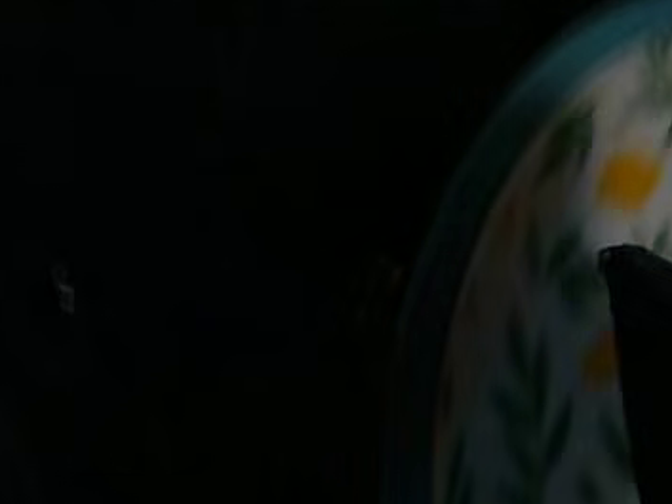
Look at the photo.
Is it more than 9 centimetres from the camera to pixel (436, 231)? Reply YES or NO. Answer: YES
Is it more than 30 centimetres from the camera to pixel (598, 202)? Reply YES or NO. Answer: NO
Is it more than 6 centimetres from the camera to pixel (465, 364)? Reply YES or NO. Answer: YES
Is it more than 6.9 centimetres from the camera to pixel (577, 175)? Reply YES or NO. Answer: YES
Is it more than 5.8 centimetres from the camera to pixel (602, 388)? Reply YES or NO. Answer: YES
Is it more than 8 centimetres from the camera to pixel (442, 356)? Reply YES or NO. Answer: YES
